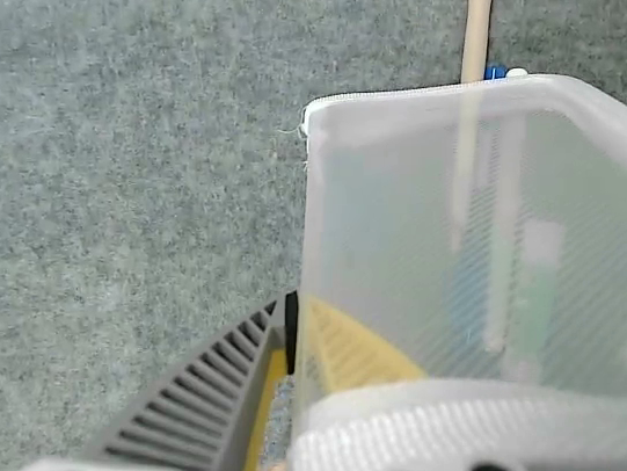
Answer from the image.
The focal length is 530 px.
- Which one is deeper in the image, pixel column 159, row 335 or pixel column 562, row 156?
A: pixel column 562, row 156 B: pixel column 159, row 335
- B
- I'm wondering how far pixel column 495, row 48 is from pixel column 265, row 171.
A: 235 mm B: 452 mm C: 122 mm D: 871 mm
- C
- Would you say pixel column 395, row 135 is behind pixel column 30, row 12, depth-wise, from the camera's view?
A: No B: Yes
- A
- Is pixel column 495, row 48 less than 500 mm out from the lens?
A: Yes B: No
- A
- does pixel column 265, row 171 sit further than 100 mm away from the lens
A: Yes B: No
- A
